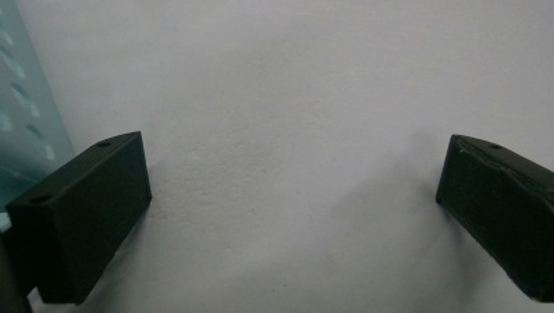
Hey, which is nearer the camera, point x=21, y=111 or point x=270, y=128?
point x=21, y=111

distance from point x=270, y=128 to point x=125, y=114? A rough figure will do.
approx. 52 mm

Guess how far point x=358, y=132 is from the lens. A rough figure will do.
approx. 107 mm

What's the camera depth reading for point x=110, y=79? A rough figure will do.
approx. 112 mm

which one closer to camera, point x=80, y=192 or point x=441, y=199?
point x=80, y=192

Could you estimate how far point x=125, y=114 is from the camera? A rough figure will do.
approx. 106 mm

